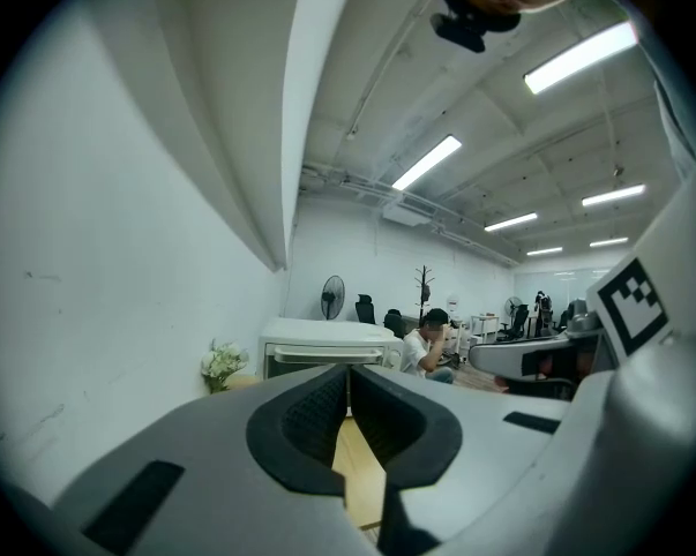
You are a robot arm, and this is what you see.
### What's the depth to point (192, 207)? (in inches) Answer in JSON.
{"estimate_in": 11.2}

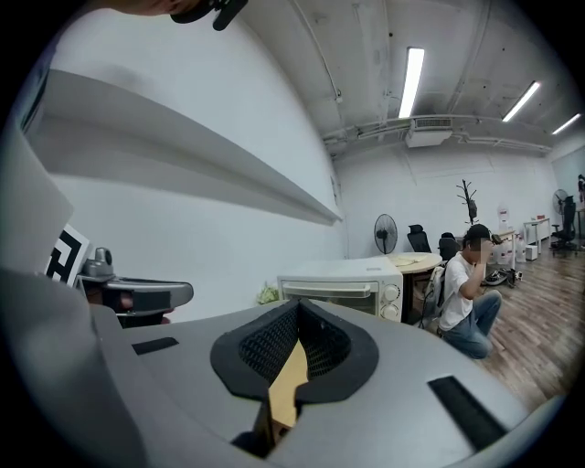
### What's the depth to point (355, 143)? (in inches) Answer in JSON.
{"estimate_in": 104.5}

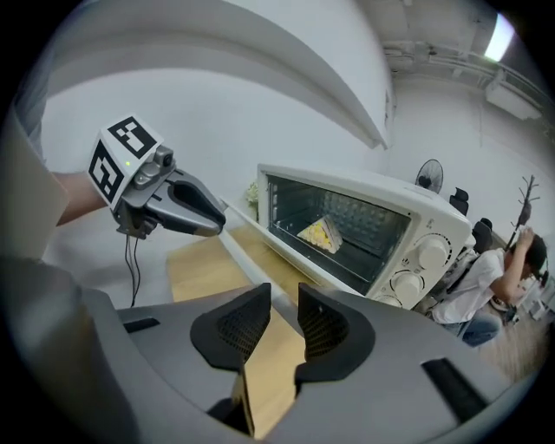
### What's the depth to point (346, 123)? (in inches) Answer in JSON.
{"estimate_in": 34.3}

